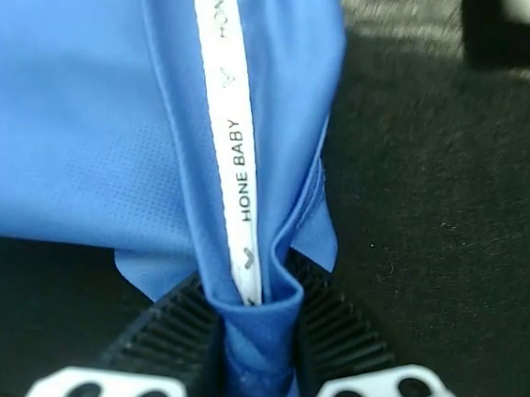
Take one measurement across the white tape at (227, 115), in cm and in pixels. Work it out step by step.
Physical size ≈ 1.1 cm
Opposite edges: (213, 143), (253, 138)
Size in the image = √((253 − 213)² + (143 − 138)²) = 40 px
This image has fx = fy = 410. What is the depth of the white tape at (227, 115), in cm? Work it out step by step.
Distance from the camera = focal length × physical size ÷ size in the image = 410 × 1.1 ÷ 40 = 11.3 cm
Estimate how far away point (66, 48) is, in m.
0.150
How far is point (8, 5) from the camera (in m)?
0.152
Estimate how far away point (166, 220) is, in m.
0.140
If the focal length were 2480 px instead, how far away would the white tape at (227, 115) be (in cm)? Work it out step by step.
Distance from the camera = focal length × physical size ÷ size in the image = 2480 × 1.1 ÷ 40 = 68.2 cm
